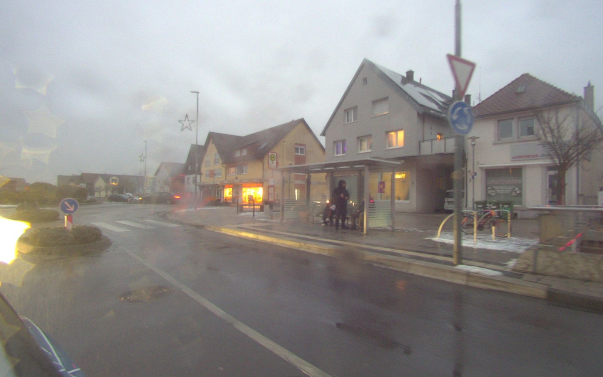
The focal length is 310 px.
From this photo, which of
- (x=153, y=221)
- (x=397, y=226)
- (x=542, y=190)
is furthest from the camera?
(x=542, y=190)

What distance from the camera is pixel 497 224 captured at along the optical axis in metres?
8.80

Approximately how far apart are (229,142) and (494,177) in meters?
44.7

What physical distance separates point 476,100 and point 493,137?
56.0 ft

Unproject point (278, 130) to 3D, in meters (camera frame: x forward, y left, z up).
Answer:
(47.96, 2.75, 8.47)

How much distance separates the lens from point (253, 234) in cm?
969

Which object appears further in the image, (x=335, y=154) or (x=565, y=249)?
(x=335, y=154)

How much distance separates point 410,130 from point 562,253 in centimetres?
1959

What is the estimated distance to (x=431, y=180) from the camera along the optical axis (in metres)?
24.0

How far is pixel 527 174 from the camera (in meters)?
18.3

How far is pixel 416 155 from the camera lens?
22.7 metres

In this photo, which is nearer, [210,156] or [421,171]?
[421,171]

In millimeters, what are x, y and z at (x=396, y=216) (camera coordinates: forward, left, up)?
(10717, -3422, -977)

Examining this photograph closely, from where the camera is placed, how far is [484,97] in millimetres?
5330

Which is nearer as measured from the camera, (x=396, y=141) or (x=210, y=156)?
(x=396, y=141)

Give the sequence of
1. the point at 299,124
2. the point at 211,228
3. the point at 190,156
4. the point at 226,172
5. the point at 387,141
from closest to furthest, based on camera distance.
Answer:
the point at 211,228
the point at 387,141
the point at 299,124
the point at 226,172
the point at 190,156

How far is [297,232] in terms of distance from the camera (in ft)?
32.3

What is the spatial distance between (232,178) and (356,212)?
131 feet

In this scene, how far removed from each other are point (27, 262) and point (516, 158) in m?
22.5

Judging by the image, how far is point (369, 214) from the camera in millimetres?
9805

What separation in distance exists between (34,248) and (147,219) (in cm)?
903

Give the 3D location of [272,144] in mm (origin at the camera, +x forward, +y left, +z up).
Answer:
(43609, 3399, 5878)

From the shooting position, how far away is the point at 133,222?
14812mm
